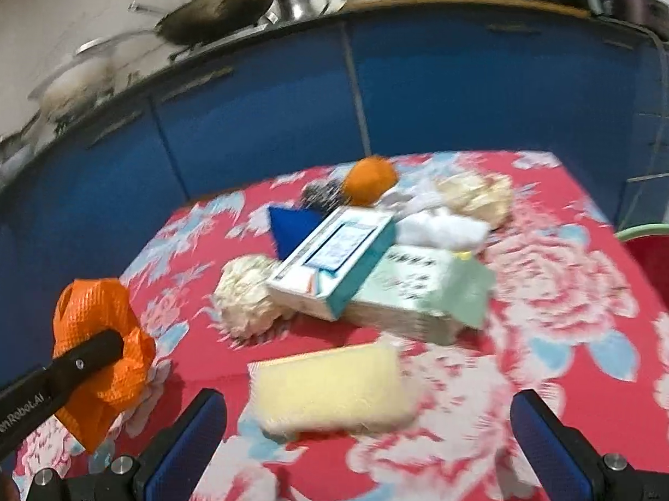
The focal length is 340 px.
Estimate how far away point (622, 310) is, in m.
0.181
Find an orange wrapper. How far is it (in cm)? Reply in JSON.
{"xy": [89, 306], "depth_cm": 14.7}
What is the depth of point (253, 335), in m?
0.232
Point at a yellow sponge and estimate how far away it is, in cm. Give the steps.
Location: (344, 387)
Edge pixels: (326, 350), (336, 430)
Apparent span = √((336 − 326)² + (430 − 350)²) = 81 px
True span ≈ 4.2 cm
Distance from the camera = focal length × true span / apparent span = 340 × 4.2 / 81 = 17.6 cm
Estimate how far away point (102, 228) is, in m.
0.558
